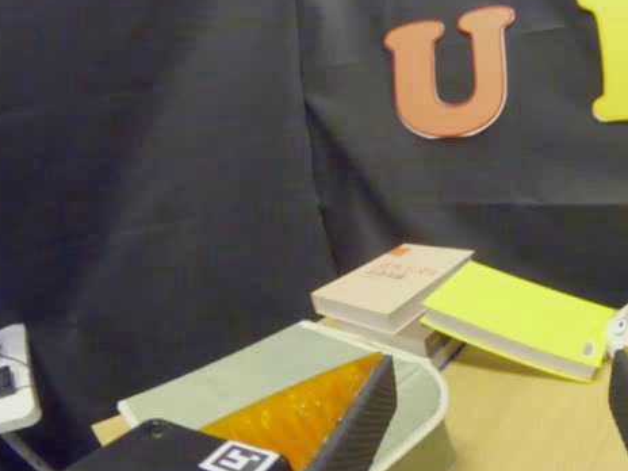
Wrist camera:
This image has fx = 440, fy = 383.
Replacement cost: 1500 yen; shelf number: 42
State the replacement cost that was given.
The replacement cost is 1500 yen.

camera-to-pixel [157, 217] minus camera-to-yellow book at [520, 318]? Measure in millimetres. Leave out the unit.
513

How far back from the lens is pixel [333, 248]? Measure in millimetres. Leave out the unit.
1291

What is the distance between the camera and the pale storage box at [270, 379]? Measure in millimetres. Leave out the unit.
563

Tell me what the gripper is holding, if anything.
The gripper doesn't appear to be holding anything.

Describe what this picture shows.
A gripper reaches over a table with a pale grey-green bin, a stack of beige books and a yellow book, in front of a black cloth backdrop with colourful letters on it.

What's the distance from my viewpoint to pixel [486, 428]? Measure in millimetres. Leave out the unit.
443

